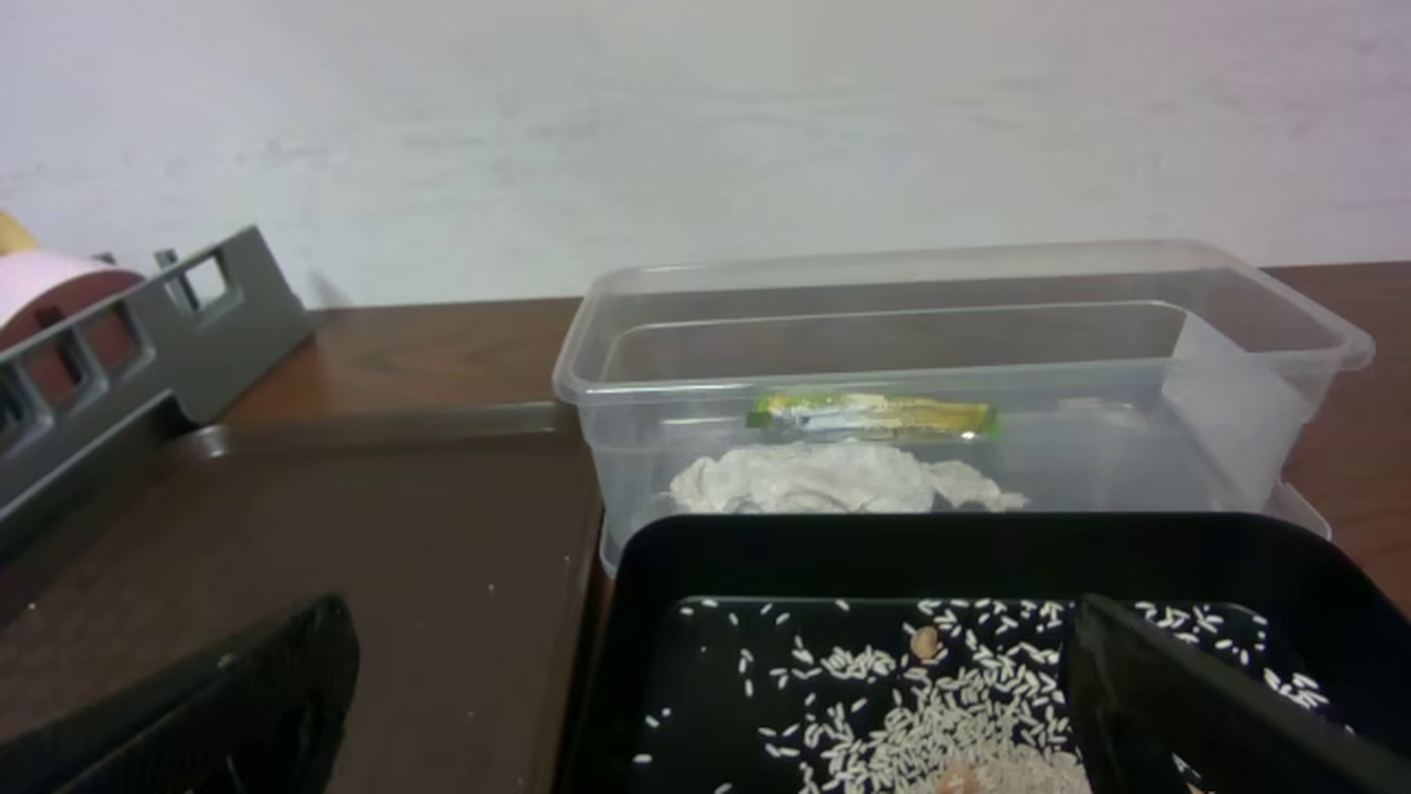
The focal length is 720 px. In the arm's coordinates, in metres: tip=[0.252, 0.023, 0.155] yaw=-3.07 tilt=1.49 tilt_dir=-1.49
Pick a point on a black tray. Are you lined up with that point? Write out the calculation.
Black tray: pixel (1213, 559)
Where the gripper would land, going straight down: below the image
Gap right in the image ≈ 0.190 m
Gap up in the image ≈ 0.153 m
Image right, in the arm's axes = (cos(yaw), sin(yaw)) = (cos(-3.07), sin(-3.07)) = (-0.997, -0.072)
Image up, in the arm's axes = (-sin(yaw), cos(yaw)) = (0.072, -0.997)
Move = gap right * image right + gap up * image up = 0.190 * (-0.997, -0.072) + 0.153 * (0.072, -0.997) = (-0.178, -0.166) m
New position = tip + move = (0.252, 0.023) + (-0.178, -0.166) = (0.074, -0.143) m
Distance to move = sqrt((-0.178)^2 + (-0.166)^2) = 0.243 m
Lined up (within 0.02 m)? 0.243 >= 0.02, so no
